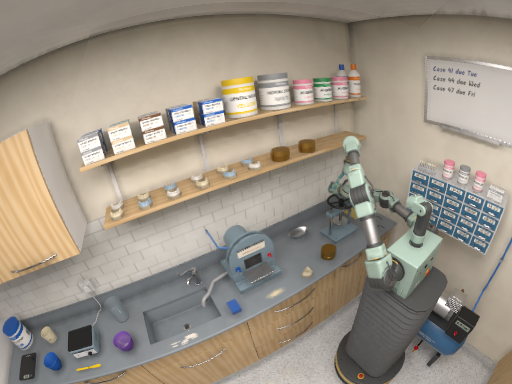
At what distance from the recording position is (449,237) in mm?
1360

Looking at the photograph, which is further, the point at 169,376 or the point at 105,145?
the point at 169,376

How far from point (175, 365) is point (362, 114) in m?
2.263

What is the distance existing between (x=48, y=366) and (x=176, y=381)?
86.9cm

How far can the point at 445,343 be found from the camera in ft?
3.692

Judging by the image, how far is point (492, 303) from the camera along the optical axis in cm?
103.5

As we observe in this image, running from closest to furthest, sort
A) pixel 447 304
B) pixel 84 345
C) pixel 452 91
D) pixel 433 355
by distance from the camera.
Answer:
1. pixel 84 345
2. pixel 452 91
3. pixel 447 304
4. pixel 433 355

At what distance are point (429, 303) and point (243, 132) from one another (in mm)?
1367

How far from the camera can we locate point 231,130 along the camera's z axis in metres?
1.401

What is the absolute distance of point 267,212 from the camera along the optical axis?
5.782ft

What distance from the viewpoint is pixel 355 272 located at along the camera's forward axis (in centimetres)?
176.3

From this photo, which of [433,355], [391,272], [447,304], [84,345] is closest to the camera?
[391,272]

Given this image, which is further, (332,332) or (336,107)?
(332,332)

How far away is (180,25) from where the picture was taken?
1.025m

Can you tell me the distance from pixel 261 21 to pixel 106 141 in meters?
1.124

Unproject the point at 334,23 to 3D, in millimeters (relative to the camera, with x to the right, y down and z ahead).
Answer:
(590, -1267, 1451)

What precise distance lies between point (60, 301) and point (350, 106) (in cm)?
265.5

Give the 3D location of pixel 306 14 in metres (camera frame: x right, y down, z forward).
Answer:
(0.331, -1.164, 1.270)

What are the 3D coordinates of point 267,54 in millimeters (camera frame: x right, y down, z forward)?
(70, -843, 1322)

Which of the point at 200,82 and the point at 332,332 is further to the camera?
the point at 332,332

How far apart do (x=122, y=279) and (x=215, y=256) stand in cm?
67.6

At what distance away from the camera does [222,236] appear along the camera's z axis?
5.384 feet

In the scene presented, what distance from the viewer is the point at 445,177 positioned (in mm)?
1154
